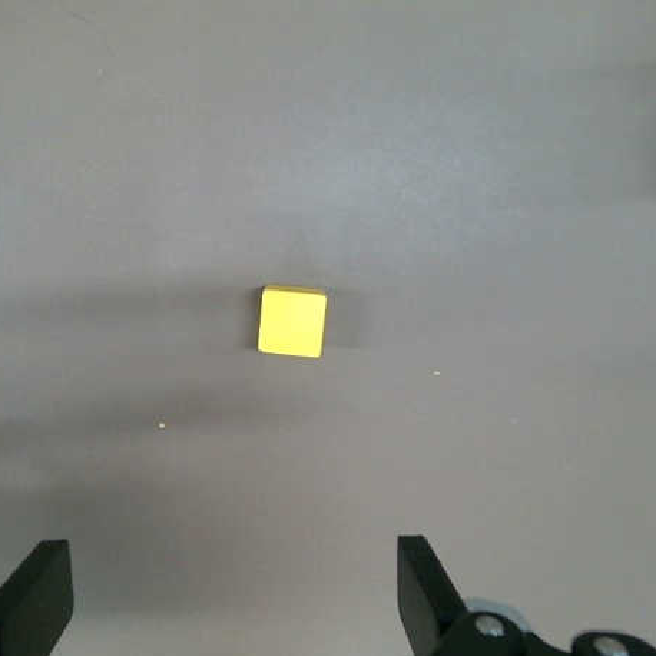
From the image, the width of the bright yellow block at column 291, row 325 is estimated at 4.9cm.
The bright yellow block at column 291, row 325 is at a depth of 43.3cm.
